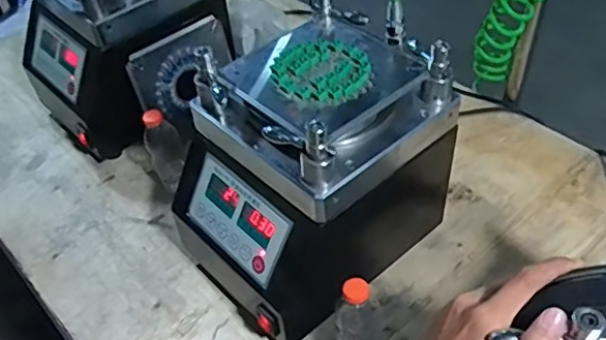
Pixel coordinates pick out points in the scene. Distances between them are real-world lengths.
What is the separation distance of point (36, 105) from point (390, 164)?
29.38 inches

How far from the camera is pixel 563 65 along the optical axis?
2302 millimetres

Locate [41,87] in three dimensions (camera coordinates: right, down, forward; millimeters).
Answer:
(-445, -139, 1016)

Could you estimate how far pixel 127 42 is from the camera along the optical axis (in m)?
0.862

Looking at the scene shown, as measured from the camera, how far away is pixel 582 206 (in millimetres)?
817

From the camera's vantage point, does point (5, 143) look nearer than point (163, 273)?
No

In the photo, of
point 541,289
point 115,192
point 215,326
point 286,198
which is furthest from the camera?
point 115,192

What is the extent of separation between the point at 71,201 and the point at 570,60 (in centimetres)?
202.8

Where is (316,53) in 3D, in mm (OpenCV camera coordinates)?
(16, -126, 648)

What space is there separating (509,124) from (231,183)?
526 mm

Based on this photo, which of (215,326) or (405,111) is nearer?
(405,111)

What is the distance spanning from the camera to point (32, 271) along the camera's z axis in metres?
0.814

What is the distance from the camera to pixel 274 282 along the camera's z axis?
2.060ft

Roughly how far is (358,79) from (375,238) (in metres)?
0.240

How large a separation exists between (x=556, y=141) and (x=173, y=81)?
60.9 centimetres

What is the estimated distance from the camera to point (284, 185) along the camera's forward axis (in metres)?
0.582

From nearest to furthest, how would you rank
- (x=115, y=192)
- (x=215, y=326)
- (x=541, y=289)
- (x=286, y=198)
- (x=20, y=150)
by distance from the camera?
(x=541, y=289) → (x=286, y=198) → (x=215, y=326) → (x=115, y=192) → (x=20, y=150)

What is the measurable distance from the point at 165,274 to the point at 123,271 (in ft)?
0.196

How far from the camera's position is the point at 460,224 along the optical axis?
81.9cm

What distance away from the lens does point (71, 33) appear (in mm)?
897

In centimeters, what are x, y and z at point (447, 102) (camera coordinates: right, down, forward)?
(15.6, -7.1, 63.6)

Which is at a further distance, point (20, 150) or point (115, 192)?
point (20, 150)

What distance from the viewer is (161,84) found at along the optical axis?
2.991ft
